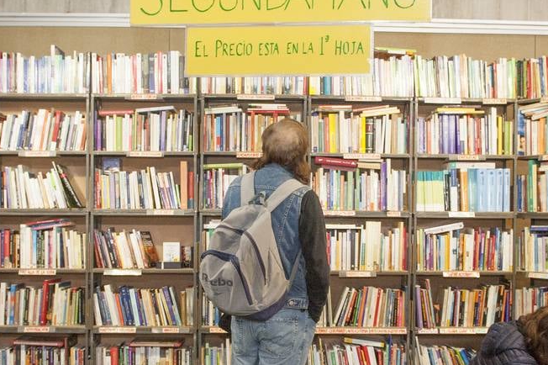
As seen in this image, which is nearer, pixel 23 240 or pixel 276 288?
pixel 276 288

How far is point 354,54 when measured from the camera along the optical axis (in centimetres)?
326

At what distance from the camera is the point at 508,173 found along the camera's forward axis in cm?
497

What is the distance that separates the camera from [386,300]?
492 cm

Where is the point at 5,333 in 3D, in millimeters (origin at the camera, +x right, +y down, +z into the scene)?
(-1863, 1050, 5060)

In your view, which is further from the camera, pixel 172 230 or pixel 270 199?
pixel 172 230

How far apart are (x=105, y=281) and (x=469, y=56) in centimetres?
307

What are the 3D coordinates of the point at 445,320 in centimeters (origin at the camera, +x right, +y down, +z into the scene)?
(118, 95, 494)

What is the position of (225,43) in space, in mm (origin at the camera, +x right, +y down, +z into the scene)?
(-217, -625, 3326)

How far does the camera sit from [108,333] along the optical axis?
5.08 m

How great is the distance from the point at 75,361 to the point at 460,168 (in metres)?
2.90

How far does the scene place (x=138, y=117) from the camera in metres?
4.96

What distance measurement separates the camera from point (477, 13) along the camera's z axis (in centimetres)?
540

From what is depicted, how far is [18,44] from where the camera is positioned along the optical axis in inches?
213

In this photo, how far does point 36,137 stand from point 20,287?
3.32 feet

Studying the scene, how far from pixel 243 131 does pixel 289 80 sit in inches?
18.7

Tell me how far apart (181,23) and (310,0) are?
23.6 inches

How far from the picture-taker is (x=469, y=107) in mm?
5064

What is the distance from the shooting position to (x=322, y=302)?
10.8 feet

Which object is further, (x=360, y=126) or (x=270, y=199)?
(x=360, y=126)

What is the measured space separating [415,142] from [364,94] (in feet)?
1.57
